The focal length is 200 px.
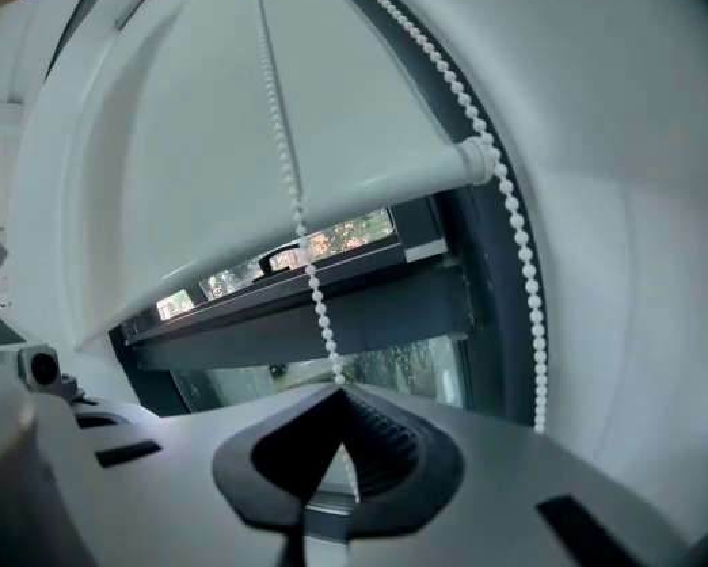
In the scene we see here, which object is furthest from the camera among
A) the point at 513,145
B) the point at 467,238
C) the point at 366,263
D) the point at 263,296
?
the point at 263,296

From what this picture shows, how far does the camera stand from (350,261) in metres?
0.17

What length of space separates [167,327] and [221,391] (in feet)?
1.25

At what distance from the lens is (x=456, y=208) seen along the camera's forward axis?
0.436 ft

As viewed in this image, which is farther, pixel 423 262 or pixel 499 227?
pixel 423 262

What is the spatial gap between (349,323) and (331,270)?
0.06 meters

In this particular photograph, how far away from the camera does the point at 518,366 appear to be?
114mm

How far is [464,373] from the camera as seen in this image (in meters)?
0.26

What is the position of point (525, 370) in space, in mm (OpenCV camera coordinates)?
(119, 60, 113)

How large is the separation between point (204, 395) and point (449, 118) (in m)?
0.78

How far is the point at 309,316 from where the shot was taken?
20.4 centimetres

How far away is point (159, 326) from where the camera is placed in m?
0.28

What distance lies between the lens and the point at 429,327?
178mm

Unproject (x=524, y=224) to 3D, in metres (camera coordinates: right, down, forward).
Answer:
(0.103, -0.035, 0.102)

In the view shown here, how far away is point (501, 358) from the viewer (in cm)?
12.1

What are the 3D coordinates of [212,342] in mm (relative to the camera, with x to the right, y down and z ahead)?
(-203, 86, 251)

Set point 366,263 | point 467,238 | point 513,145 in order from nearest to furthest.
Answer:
point 513,145
point 467,238
point 366,263

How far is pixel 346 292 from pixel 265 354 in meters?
0.13

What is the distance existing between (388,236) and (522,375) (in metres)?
0.15

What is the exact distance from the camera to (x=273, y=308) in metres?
0.21

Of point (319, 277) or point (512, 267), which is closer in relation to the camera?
point (512, 267)

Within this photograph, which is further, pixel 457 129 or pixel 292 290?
pixel 292 290

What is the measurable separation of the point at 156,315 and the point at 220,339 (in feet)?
1.43
